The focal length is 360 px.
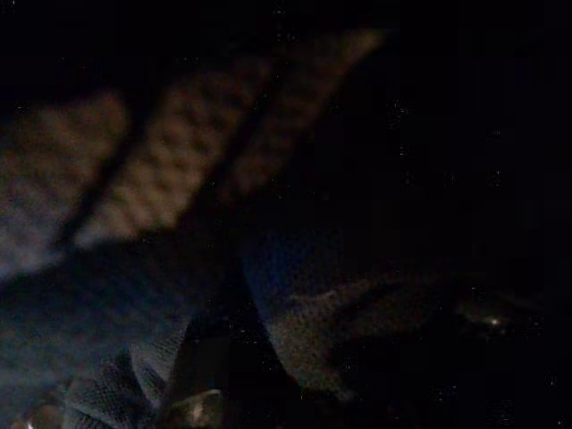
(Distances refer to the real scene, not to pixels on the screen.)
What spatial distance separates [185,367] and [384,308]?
0.117 ft

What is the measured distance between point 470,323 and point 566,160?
3.4 cm

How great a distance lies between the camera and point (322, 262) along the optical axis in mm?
57

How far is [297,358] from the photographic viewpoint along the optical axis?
64 mm

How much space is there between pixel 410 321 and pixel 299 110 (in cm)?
4.2

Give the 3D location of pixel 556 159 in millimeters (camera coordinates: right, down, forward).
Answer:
(48, -9, 64)

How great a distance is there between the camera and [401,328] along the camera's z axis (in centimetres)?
6.4

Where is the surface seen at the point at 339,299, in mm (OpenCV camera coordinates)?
(9, 14, 58)

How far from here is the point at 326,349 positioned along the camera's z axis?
0.063m

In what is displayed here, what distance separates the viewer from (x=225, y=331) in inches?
2.40

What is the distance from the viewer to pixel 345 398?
62 millimetres

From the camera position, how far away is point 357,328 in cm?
6.5

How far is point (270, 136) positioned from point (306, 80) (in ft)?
0.036

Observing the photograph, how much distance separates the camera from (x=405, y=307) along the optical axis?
64 mm

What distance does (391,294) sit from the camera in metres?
0.063

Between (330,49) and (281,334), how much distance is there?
0.049 metres

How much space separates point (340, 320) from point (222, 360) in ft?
0.068

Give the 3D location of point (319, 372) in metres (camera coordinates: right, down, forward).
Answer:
(0.006, 0.029, 0.065)
